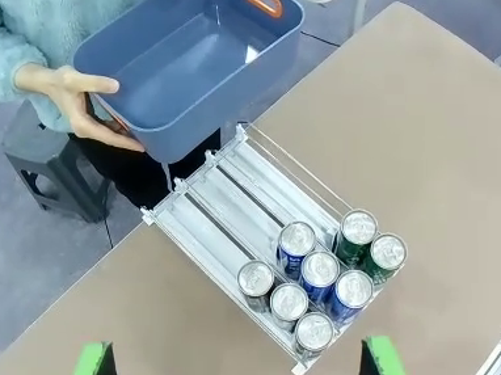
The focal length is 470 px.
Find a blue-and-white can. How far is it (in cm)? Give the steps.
Location: (352, 290)
Edges: (336, 283), (361, 308)
Size in pixels = sqrt((361 - 336)^2 + (308 - 283)^2) = 35 px
Actual size: about 4.8 cm
Distance = focal length * actual size / size in pixels = 470 * 4.8 / 35 = 64.5 cm
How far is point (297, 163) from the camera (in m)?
0.84
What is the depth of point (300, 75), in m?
2.06
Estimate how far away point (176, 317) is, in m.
0.75
